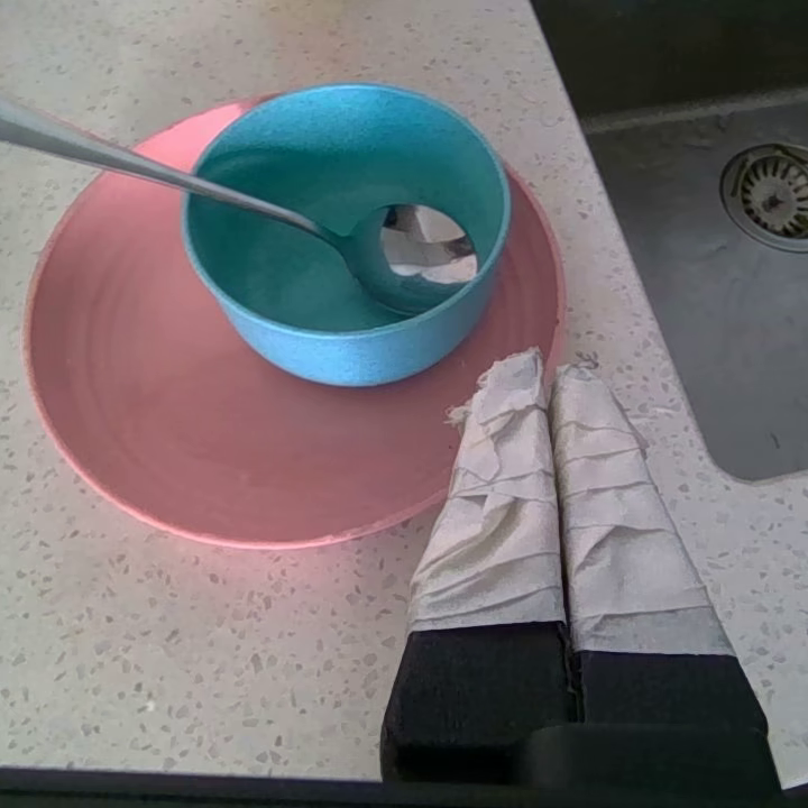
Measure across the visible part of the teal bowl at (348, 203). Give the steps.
Real size ≈ 12.0 cm
Endpoints: (302, 378), (381, 85)
Apparent size = √((381 - 302)² + (378 - 85)²) = 303 px
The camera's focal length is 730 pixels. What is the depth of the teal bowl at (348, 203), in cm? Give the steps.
Depth = focal length · real size / apparent size = 730 · 12.0 / 303 = 28.9 cm
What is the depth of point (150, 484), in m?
0.248
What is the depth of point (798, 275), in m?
0.598
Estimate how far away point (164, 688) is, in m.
0.242
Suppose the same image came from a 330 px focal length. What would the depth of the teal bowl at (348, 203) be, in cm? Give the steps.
Depth = focal length · real size / apparent size = 330 · 12.0 / 303 = 13.1 cm
